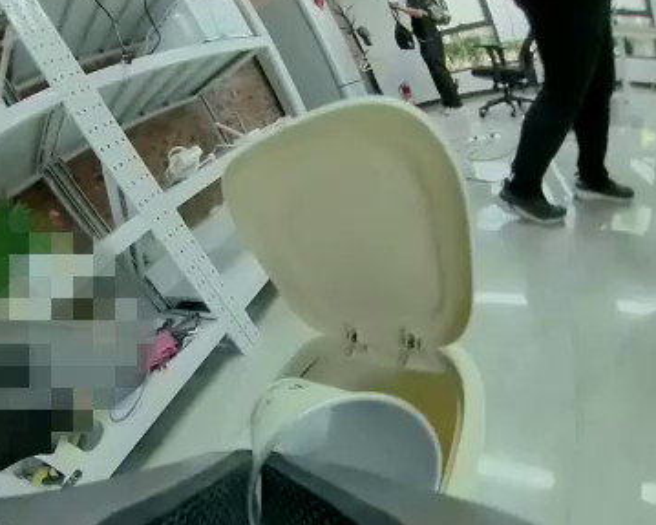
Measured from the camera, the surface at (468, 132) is 2297 millimeters away.
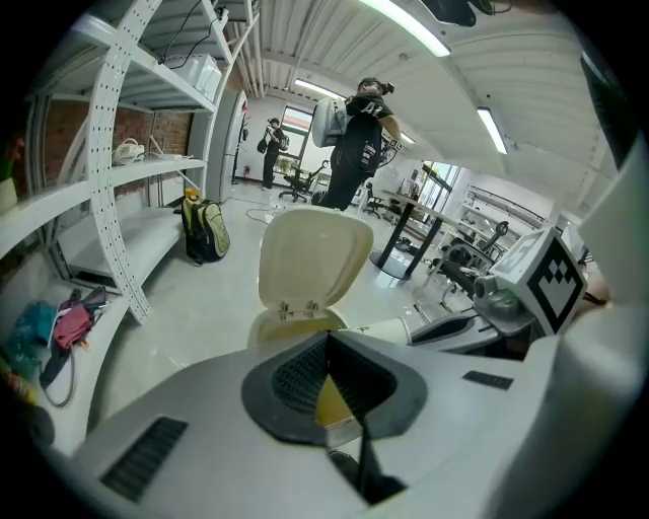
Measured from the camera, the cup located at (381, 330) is 155 millimeters away.
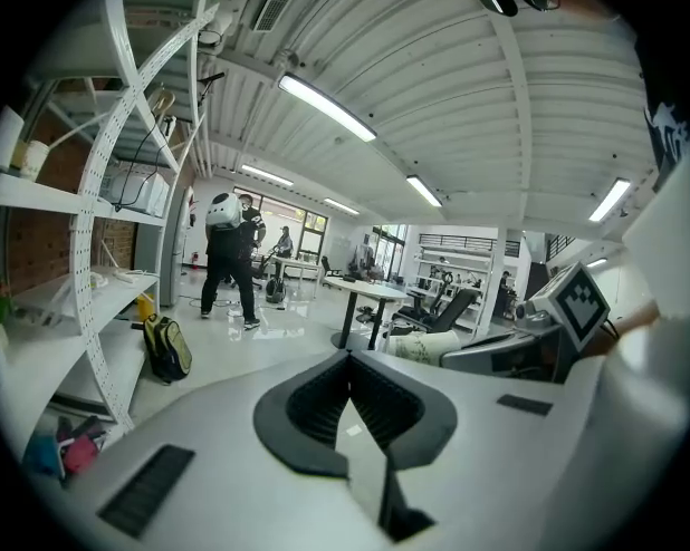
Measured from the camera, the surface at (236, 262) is 1603 millimeters away.
